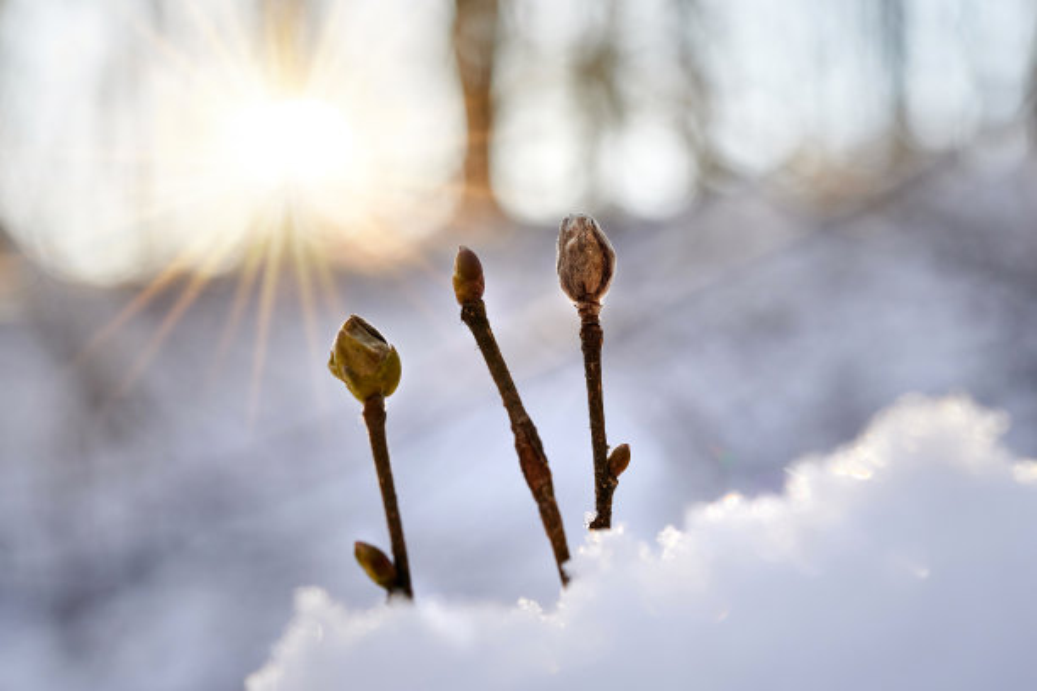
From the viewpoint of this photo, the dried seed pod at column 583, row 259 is 5.2 in away.
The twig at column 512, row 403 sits 5.0 in from the camera.
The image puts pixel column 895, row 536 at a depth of 4.5 in.
